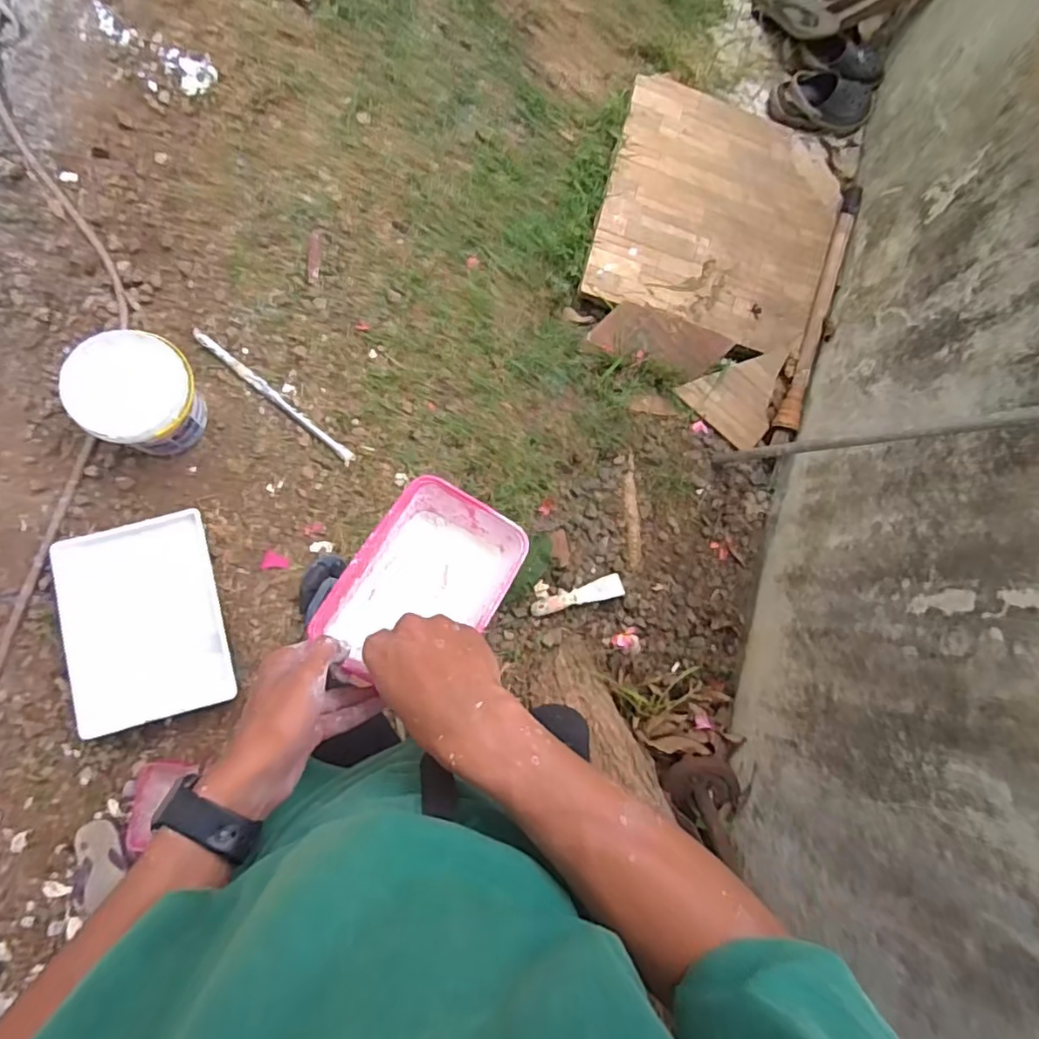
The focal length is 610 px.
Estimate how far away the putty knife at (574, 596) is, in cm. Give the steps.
Edge pixels: (530, 607), (623, 584)
True size parallel to the image plane ≈ 21.0 cm
Size in pixels = √((623 - 530)² + (607 - 584)²) = 96 px
Depth = focal length × true size / size in pixels = 610 × 21.0 / 96 = 133.4 cm
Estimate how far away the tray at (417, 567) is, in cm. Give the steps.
Edge pixels: (485, 503), (348, 681)
True size parallel to the image plane ≈ 19.1 cm
Size in pixels = √((485 - 348)² + (681 - 503)²) = 225 px
Depth = focal length × true size / size in pixels = 610 × 19.1 / 225 = 51.8 cm
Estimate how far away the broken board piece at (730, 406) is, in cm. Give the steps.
Edge pixels: (674, 391), (776, 391)
True size parallel to the image plane ≈ 24.3 cm
Size in pixels = 776 - 674 = 102 px
Depth = focal length × true size / size in pixels = 610 × 24.3 / 102 = 145.3 cm
